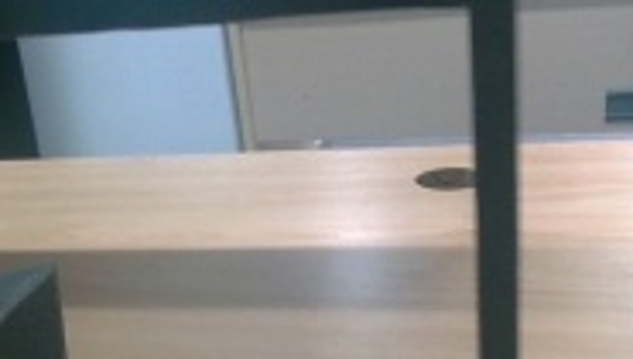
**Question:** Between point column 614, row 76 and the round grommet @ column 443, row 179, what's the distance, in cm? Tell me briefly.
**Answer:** It comes to 115 centimeters.

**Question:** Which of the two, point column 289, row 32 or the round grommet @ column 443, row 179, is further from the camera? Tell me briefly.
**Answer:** My answer is point column 289, row 32.

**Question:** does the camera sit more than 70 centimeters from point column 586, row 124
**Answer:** Yes

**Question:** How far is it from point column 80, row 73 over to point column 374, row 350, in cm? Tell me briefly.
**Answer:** I'd say 163 centimeters.

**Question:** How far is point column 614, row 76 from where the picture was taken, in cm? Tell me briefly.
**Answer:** Around 157 centimeters.

